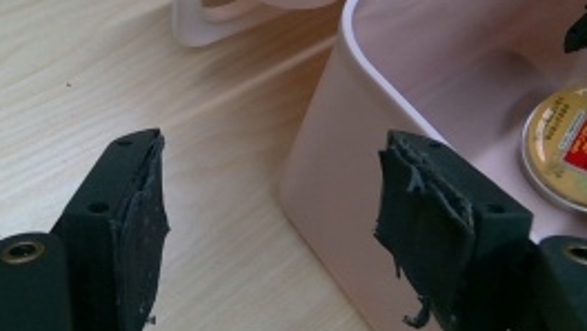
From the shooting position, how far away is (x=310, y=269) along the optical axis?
23.9 centimetres

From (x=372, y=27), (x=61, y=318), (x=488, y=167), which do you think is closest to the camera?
(x=61, y=318)

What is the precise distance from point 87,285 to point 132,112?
0.199m

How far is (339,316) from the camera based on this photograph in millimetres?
233

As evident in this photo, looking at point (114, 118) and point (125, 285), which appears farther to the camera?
point (114, 118)

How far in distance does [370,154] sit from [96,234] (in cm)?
10.8

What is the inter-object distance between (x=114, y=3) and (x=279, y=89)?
0.385 ft

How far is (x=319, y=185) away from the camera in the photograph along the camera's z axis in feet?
0.658

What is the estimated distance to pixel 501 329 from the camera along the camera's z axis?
0.083 metres

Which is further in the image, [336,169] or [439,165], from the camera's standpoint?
[336,169]

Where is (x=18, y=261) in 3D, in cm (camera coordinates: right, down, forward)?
(-3.8, 1.3, 6.3)

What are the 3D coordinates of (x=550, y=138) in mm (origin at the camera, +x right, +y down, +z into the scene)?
(135, -15, 274)

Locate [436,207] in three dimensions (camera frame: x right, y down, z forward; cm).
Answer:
(2.4, 0.7, 8.7)

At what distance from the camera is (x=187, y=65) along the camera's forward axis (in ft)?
0.909

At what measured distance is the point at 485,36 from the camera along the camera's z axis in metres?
0.291

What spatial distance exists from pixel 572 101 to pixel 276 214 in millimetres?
170

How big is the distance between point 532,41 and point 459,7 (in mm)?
127

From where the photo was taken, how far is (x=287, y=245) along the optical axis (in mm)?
242

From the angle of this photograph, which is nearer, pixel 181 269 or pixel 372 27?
pixel 372 27

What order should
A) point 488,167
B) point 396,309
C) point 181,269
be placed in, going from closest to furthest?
point 396,309
point 181,269
point 488,167

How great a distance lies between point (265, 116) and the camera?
27.3cm

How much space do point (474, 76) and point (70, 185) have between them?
249 millimetres

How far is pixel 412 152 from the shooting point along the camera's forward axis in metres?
0.099
